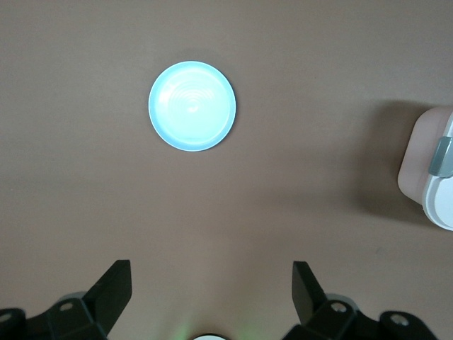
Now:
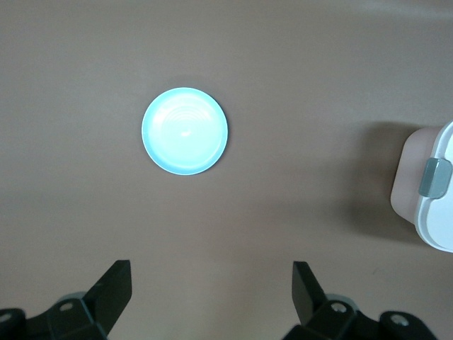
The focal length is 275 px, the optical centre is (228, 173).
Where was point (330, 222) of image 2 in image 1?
[336, 201]
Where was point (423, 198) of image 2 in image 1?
[432, 178]
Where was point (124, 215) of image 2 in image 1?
[131, 191]
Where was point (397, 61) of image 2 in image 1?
[413, 36]
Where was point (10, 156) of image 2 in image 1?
[16, 129]
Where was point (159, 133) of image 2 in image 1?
[166, 108]
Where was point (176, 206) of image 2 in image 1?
[182, 182]
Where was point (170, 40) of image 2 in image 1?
[177, 10]
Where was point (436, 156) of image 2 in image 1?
[449, 134]
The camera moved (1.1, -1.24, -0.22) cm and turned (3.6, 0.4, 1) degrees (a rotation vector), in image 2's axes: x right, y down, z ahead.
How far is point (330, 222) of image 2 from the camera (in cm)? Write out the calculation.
In image 1: (336, 201)
Lens distortion: small
Without the rotation = (336, 201) rotated by (-3.6, -0.4, -1) degrees = (335, 217)
Parallax in x = 335 − 330 = 5 px, too small to triangulate
Depth ≈ 61.7 cm
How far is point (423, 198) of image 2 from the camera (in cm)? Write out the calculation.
In image 1: (432, 178)
Lens distortion: small
Without the rotation = (432, 178) rotated by (-3.6, -0.4, -1) degrees = (430, 192)
Parallax in x = 430 − 423 = 7 px, too small to triangulate
Depth ≈ 45.3 cm
